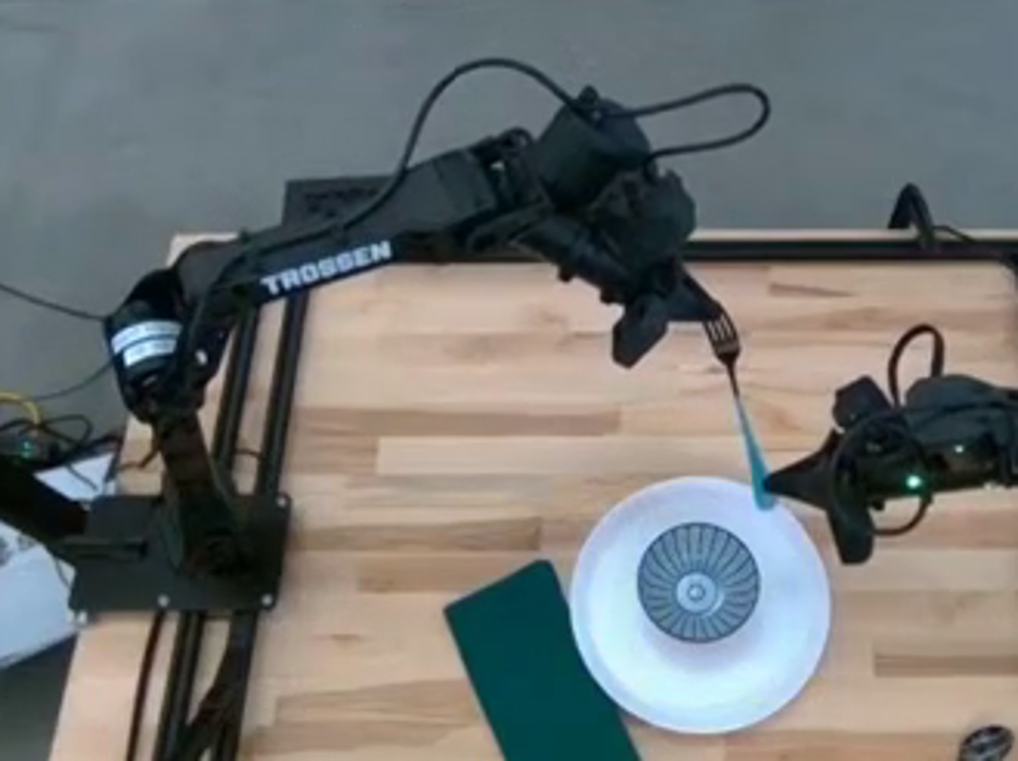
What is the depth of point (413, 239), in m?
0.710
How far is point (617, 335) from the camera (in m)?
0.777
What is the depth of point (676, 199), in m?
0.759
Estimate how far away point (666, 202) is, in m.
0.763
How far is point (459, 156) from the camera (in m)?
0.724
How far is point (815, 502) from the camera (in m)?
0.877
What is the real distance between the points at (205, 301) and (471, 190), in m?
0.196
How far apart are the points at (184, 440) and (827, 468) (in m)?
0.529
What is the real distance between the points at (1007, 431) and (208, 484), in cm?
67.4
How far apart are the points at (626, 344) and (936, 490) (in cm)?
29.2
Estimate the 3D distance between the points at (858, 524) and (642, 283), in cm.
26.2
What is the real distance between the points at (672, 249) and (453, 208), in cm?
20.4
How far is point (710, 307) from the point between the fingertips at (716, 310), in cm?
1.4
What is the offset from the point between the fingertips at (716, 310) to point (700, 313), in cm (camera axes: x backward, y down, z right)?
0.8, 0.3, -1.4
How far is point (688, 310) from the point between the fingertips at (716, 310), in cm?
3.0
